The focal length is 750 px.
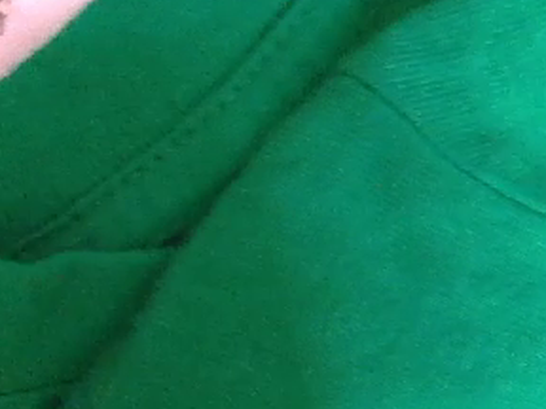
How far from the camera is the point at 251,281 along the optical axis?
0.293ft

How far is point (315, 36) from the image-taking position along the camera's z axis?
0.089m

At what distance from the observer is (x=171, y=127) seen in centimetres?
8.6

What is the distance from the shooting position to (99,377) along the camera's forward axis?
8.6 centimetres

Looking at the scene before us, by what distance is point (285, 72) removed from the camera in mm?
89

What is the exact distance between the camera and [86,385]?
87 millimetres

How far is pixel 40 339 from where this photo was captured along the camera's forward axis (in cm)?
8.5

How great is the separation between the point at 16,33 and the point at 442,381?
0.068 meters

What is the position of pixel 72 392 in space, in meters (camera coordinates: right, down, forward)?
(-0.024, 0.023, 0.087)

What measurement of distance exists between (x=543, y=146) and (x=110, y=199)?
2.04 inches

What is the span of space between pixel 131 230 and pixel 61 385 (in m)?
0.021

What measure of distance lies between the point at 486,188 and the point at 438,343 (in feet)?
0.065

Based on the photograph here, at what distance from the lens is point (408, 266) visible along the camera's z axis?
94 mm

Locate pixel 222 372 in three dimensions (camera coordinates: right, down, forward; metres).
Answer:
(-0.006, 0.020, 0.089)

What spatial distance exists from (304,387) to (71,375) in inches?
1.11

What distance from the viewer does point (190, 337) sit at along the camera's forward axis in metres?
0.088

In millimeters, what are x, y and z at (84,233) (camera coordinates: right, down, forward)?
(-22, 3, 85)
